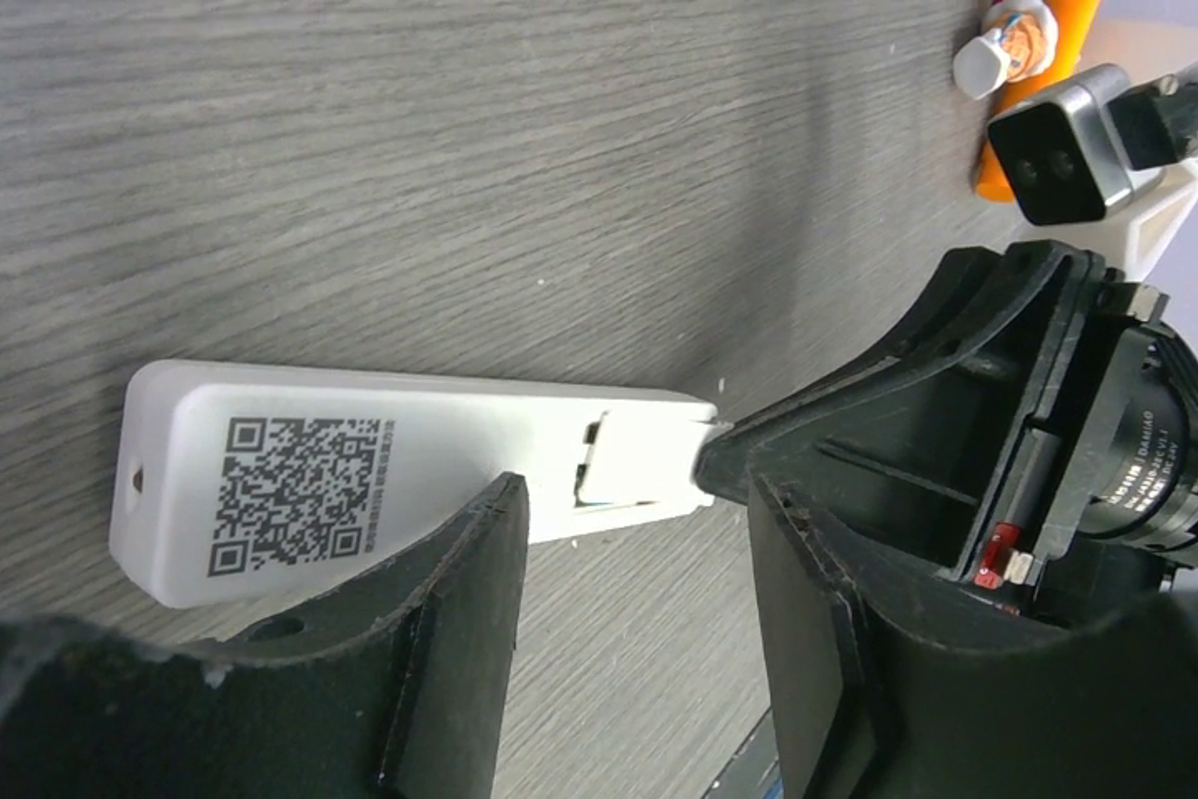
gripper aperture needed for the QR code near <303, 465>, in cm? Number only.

2.7

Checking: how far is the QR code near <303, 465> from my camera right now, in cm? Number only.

11.9

